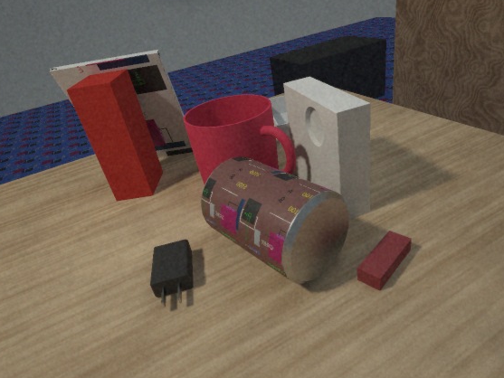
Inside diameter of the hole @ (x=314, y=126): 3.8 centimetres
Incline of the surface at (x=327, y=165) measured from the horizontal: 90°
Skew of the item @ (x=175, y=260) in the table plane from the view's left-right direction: 80°
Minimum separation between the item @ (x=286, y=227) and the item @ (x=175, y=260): 2.3 centimetres
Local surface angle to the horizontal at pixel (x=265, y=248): 81°
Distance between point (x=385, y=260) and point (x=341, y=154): 9.2 centimetres
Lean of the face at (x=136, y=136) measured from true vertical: 0°
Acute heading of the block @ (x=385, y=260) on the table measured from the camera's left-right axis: 45°
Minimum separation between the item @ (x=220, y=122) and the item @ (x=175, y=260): 8.5 centimetres
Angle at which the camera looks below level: 31°
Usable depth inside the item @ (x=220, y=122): 8.6 centimetres
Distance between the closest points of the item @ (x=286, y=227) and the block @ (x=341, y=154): 2.5 centimetres
